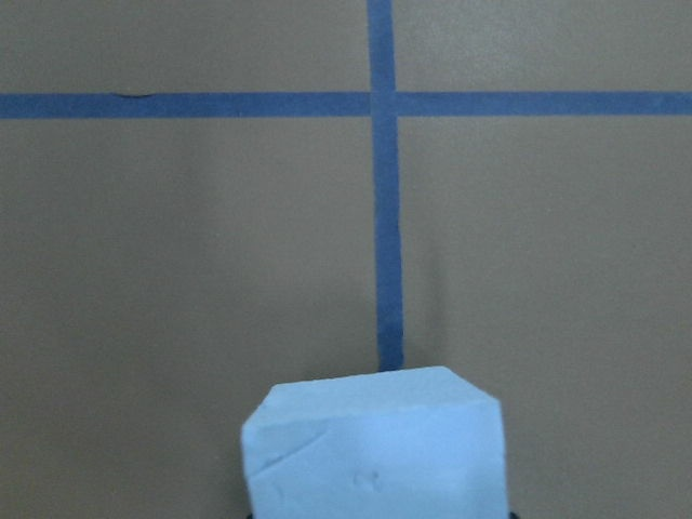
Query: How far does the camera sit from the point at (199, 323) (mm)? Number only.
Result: 184
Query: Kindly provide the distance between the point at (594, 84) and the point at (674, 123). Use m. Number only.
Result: 0.036
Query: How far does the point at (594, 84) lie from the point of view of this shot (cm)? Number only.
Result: 20.1
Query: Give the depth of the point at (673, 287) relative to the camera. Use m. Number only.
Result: 0.192
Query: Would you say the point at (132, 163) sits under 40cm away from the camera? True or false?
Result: true
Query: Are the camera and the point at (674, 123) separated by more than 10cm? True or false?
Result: true
